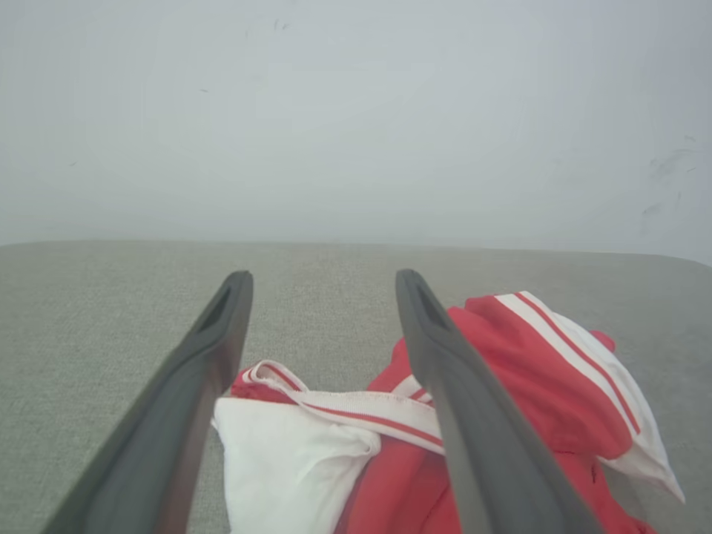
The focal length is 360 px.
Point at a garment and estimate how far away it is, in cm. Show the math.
Pixel: (298, 455)
Edges: (225, 466), (363, 466)
Size in the image = 363 - 225 = 138 px
Real size ≈ 7.6 cm
Distance from the camera = focal length · real size / size in the image = 360 · 7.6 / 138 = 19.8 cm
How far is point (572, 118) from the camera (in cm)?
59.6
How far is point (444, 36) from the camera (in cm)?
51.4
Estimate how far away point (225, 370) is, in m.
0.080
